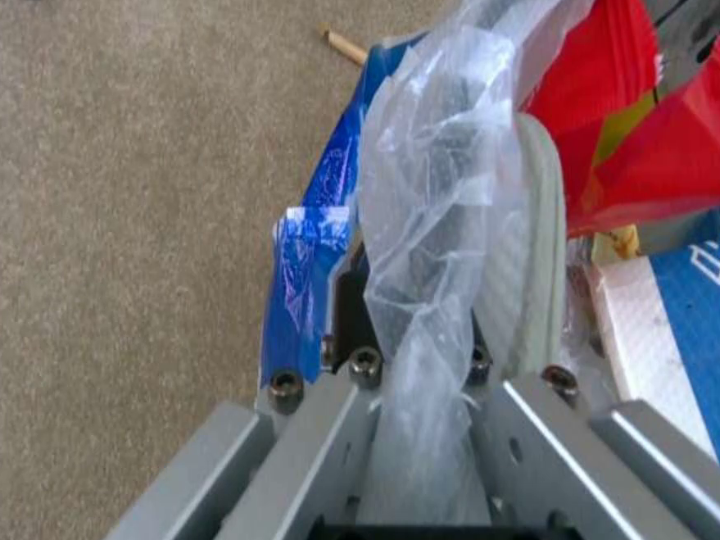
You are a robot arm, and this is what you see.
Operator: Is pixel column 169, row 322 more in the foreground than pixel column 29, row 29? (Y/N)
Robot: Y
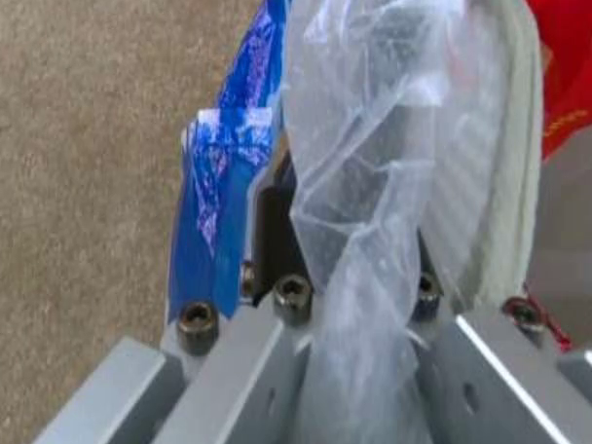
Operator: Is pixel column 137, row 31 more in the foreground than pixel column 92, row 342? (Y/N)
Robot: N
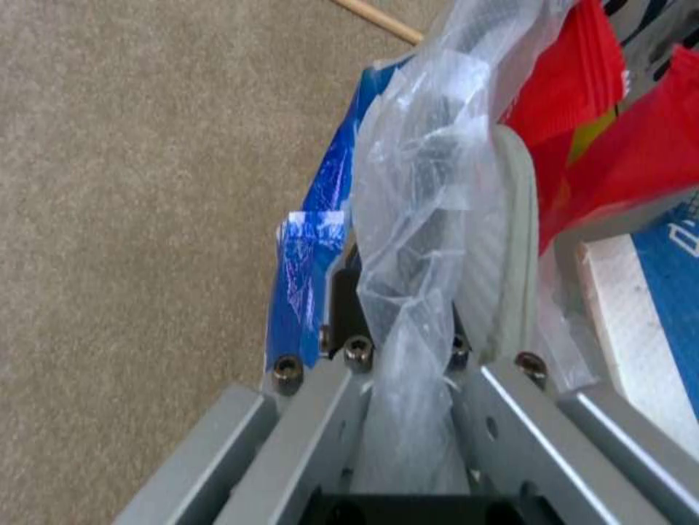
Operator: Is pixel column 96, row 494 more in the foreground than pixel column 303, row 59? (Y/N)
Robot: Y
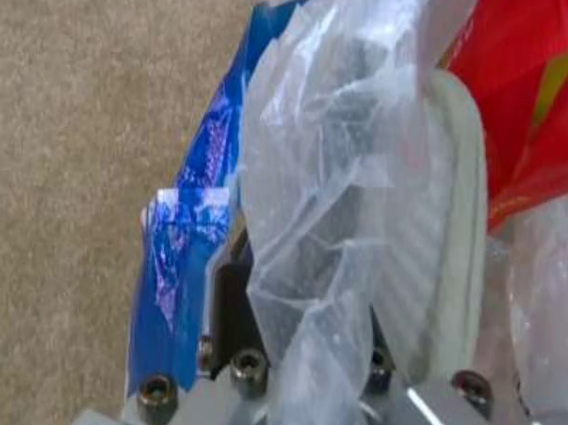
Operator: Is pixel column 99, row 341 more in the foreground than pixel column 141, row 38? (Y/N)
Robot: Y
